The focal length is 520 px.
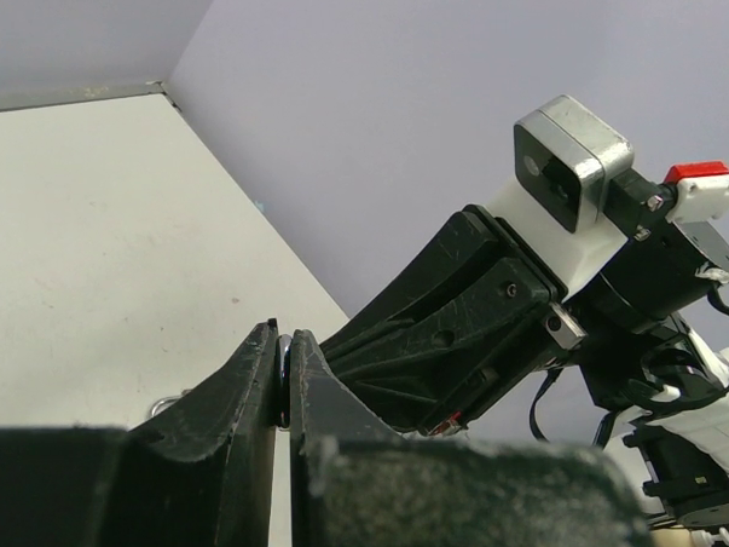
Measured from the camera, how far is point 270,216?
3.115 feet

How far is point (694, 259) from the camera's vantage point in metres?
0.255

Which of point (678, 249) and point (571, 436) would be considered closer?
point (678, 249)

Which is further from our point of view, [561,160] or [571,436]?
[571,436]

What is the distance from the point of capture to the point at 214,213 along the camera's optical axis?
2.662 ft

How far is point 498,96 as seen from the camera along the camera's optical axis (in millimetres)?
735

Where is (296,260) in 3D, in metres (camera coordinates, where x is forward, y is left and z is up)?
(0.886, 0.117, 0.022)

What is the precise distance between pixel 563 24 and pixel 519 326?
58.9 centimetres

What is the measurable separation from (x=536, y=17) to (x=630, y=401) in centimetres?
54.5

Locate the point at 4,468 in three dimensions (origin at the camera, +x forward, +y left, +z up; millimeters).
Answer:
(30, 22, -12)

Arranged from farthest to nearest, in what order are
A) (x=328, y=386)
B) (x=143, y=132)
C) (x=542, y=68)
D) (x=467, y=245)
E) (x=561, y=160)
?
1. (x=143, y=132)
2. (x=542, y=68)
3. (x=467, y=245)
4. (x=561, y=160)
5. (x=328, y=386)

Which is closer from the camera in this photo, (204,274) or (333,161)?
(204,274)

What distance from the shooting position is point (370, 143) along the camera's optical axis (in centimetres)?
82.7

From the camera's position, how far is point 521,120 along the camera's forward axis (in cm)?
21.5

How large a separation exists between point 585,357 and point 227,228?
61.6 centimetres

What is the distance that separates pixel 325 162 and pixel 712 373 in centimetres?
63.7

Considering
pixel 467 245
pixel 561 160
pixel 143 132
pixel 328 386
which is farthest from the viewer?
pixel 143 132

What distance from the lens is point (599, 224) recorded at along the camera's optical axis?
0.224 m

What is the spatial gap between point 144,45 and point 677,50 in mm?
748

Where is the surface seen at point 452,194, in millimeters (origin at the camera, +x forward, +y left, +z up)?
(804, -129, 118)

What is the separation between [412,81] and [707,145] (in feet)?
1.231

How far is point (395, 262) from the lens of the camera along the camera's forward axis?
0.880m

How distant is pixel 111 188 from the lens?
0.696 metres
